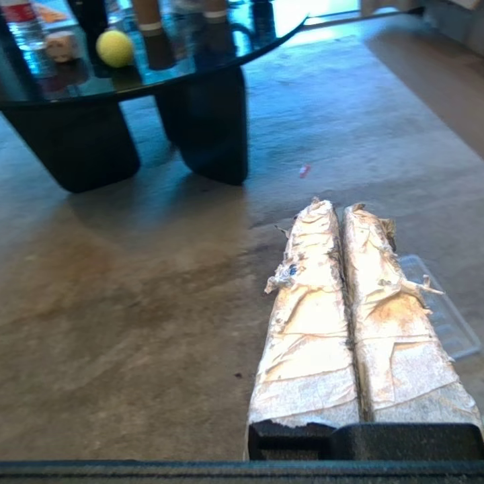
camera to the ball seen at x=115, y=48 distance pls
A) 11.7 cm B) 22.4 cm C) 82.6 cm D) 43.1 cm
C)
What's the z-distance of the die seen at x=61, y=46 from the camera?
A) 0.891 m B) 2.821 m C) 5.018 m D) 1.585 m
A)
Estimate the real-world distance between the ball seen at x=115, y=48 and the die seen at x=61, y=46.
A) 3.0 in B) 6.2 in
B)
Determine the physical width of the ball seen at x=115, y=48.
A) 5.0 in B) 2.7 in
B)
